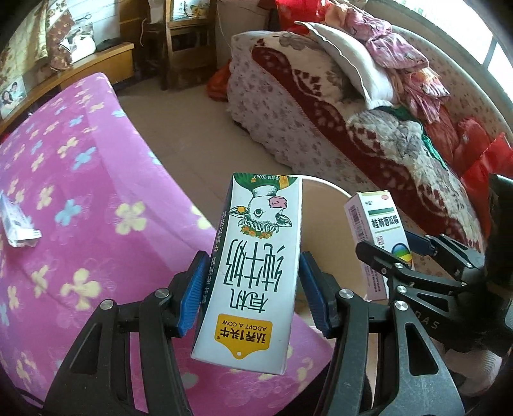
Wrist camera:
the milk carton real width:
4.4 centimetres
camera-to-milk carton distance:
9.7 centimetres
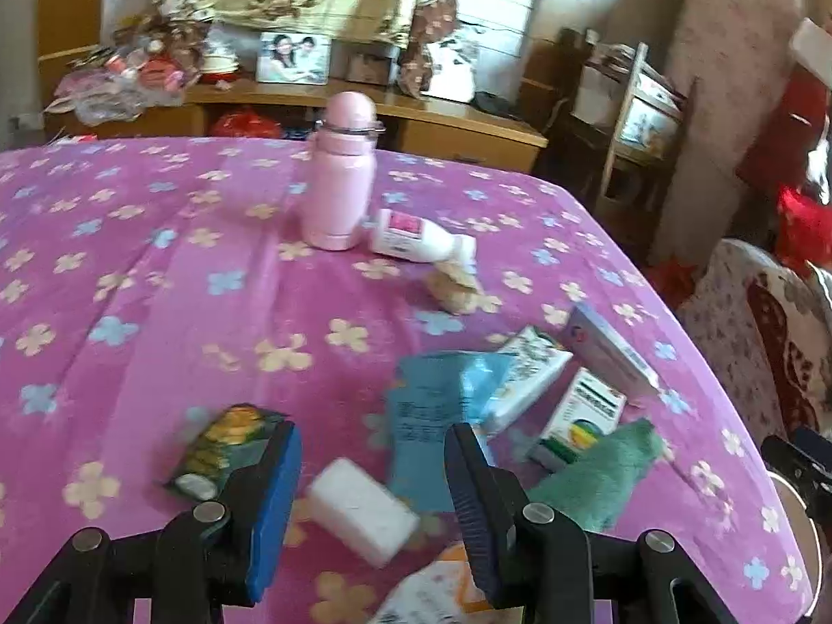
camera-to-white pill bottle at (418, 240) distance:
43.1 centimetres
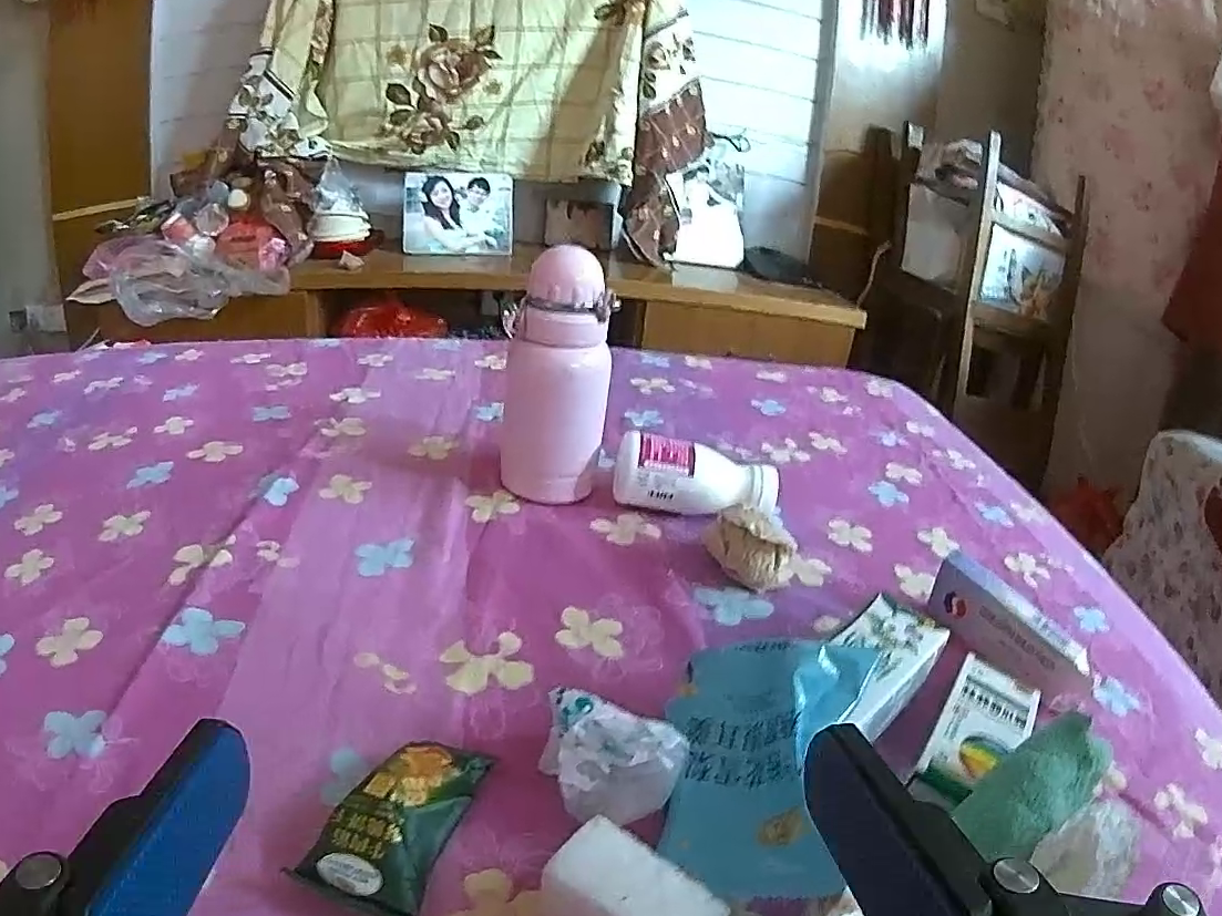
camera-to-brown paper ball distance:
38.1 centimetres
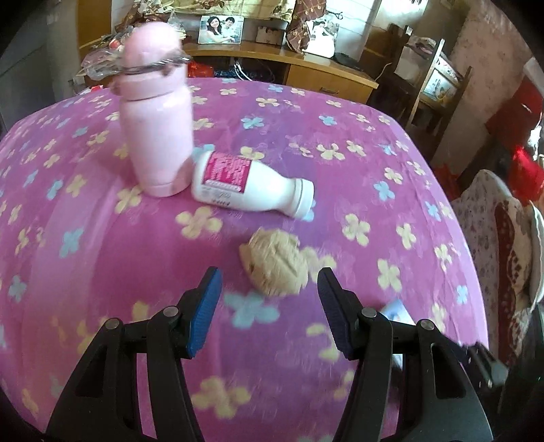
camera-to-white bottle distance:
17.5 centimetres
